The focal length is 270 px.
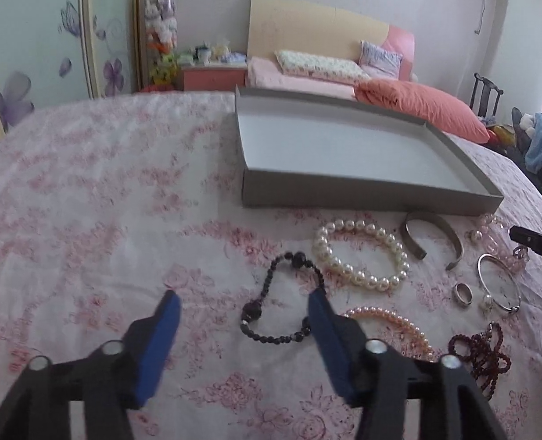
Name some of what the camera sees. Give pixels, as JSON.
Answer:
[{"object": "black bracelet", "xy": [277, 299]}]

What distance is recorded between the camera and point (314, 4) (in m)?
1.569

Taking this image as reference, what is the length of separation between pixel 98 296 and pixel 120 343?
0.084 meters

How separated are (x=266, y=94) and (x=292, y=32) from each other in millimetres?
1887

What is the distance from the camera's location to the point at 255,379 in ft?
0.386

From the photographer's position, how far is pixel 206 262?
0.164m

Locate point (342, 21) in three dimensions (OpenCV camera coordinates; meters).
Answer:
(0.612, -1.581, 1.671)

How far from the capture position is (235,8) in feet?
5.151

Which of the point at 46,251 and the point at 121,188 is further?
the point at 121,188

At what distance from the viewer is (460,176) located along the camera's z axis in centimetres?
31.5

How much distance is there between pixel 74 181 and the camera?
0.201m

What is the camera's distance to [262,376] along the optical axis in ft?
0.391

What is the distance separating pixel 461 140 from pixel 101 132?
0.658 m

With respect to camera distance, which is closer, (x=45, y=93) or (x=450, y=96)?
(x=45, y=93)

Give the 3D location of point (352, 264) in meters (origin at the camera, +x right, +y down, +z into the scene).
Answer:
(0.057, 0.031, 0.181)

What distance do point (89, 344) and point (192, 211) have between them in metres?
0.119

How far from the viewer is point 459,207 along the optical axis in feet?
0.783

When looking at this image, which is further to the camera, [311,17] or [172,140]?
[311,17]
